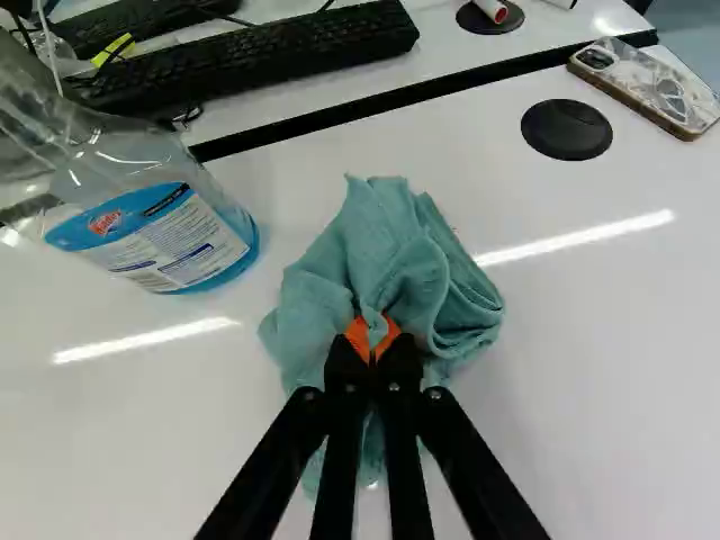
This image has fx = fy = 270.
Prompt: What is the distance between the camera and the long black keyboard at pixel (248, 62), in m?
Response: 0.330m

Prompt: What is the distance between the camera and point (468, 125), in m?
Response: 0.299m

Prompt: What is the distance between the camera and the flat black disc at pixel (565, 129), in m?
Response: 0.279m

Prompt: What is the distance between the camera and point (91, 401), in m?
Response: 0.224m

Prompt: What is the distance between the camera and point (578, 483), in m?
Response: 0.171m

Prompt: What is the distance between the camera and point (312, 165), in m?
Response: 0.301m

